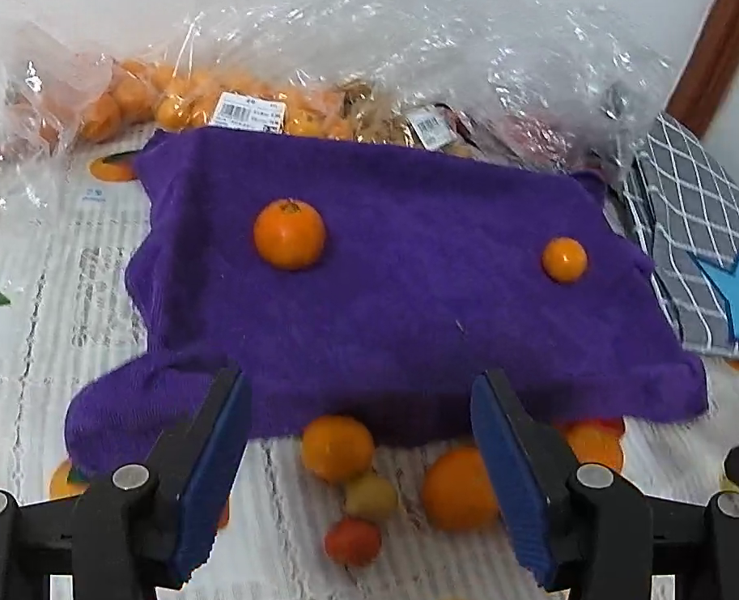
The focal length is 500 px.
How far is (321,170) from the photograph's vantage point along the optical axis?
1.169ft

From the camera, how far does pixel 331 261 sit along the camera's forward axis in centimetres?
31.7

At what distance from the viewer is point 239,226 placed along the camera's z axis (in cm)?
31.3

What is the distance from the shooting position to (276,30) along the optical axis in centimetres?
37.8

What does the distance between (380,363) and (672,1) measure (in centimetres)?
64.3

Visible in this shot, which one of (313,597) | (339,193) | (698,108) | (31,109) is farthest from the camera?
(698,108)

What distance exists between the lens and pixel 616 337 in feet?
1.10

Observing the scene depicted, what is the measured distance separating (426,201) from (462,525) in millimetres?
251

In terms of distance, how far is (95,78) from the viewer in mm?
314

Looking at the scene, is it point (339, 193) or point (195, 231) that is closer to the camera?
point (195, 231)

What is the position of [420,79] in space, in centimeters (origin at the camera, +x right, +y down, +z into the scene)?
(4.6, -19.5, 41.1)

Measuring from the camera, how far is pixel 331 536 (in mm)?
195

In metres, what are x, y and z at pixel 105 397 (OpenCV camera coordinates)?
(-0.113, 0.044, 0.191)

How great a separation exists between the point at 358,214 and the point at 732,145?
621 millimetres

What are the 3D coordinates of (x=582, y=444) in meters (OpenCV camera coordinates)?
(0.113, 0.079, 0.242)

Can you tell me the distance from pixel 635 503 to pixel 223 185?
12.24 inches

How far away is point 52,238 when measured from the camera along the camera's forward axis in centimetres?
27.1

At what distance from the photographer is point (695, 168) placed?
0.47 meters

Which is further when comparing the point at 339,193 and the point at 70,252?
the point at 339,193

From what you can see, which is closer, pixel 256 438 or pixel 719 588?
pixel 719 588

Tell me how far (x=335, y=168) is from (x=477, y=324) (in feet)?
0.51

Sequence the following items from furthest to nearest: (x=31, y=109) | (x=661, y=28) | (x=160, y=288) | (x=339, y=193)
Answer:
(x=661, y=28)
(x=339, y=193)
(x=31, y=109)
(x=160, y=288)

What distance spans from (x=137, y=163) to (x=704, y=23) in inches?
30.35
